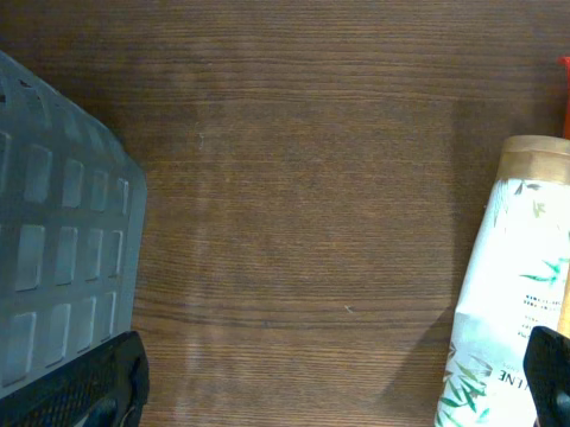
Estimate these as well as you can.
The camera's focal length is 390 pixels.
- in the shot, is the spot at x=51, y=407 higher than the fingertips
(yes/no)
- no
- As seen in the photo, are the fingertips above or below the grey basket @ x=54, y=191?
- below
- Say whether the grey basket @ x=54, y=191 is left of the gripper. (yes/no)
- yes
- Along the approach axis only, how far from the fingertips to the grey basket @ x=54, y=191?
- ~87 millimeters
